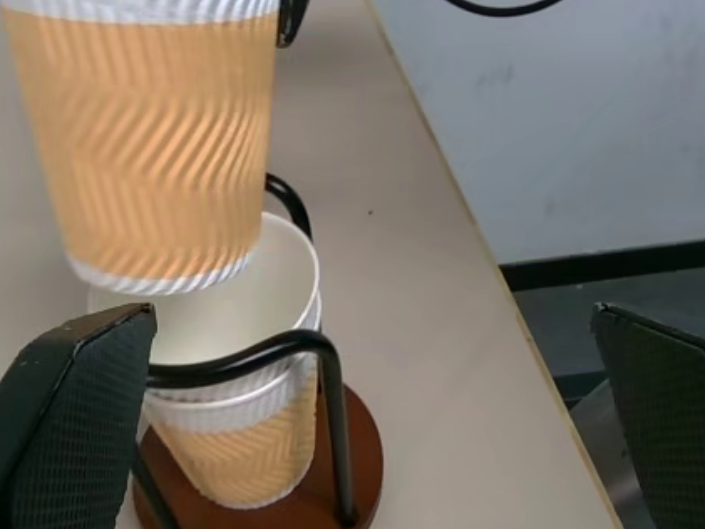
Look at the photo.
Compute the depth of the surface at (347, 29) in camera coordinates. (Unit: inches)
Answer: around 21.5 inches
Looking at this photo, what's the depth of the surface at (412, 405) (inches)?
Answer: around 11.7 inches
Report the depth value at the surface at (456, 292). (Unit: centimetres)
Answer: around 34.5 centimetres
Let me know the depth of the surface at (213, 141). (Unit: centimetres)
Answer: around 15.7 centimetres
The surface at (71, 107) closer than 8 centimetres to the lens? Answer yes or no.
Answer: no
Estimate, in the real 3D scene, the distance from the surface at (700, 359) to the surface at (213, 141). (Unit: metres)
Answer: around 0.115 metres
